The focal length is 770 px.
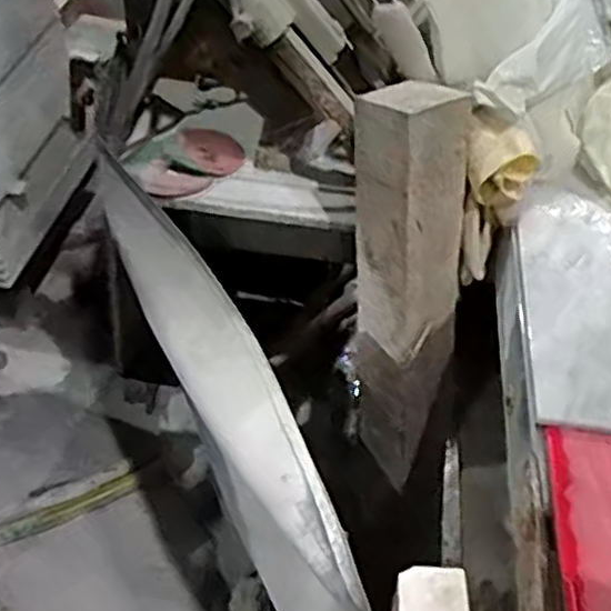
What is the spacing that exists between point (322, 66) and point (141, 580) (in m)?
0.854

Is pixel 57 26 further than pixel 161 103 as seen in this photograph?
Yes

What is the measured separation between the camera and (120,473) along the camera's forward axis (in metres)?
1.275

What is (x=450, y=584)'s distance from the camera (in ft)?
1.731

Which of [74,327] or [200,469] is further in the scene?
[74,327]

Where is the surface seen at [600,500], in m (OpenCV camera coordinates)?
(0.220, 0.146, 0.559)

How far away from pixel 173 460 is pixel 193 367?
565 millimetres

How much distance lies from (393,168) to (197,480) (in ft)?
2.437

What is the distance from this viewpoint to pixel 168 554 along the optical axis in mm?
1237

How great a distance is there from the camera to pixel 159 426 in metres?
1.341

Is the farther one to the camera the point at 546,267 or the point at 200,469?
the point at 200,469

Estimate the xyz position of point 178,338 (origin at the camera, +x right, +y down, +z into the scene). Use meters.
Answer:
(-0.128, 0.033, 0.782)

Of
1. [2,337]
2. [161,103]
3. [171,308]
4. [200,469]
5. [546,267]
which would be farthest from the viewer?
[2,337]

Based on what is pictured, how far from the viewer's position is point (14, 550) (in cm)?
120.3

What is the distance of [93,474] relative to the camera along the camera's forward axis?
1276 millimetres

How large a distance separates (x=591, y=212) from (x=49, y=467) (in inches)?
38.06

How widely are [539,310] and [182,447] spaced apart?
77.9cm

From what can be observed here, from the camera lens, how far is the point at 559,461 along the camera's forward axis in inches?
22.81

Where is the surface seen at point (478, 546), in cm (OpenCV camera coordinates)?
(19.4, 27.1, 85.0)

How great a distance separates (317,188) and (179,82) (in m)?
0.233

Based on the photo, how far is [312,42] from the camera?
0.733 metres

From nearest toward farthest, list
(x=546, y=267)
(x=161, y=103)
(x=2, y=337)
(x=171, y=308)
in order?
(x=546, y=267) < (x=171, y=308) < (x=161, y=103) < (x=2, y=337)

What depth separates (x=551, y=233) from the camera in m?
0.743
